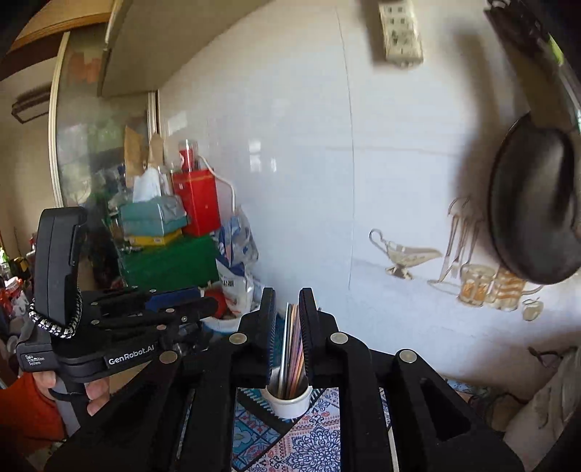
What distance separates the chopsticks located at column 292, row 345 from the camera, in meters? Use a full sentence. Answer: Along the camera's viewing axis, the chopsticks located at column 292, row 345 is 0.396 meters out.
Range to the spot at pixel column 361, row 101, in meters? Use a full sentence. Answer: In this image, the depth of the spot at pixel column 361, row 101 is roughly 0.303 meters.
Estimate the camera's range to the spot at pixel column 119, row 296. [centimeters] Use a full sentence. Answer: Measured from the camera, the spot at pixel column 119, row 296 is 16.7 centimeters away.
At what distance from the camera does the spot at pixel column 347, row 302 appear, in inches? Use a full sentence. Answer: The spot at pixel column 347, row 302 has a depth from the camera of 18.4 inches.
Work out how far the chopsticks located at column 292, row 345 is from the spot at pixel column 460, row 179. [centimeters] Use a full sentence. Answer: The segment joining the chopsticks located at column 292, row 345 and the spot at pixel column 460, row 179 has a length of 40.7 centimeters.
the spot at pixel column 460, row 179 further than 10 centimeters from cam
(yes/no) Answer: Yes
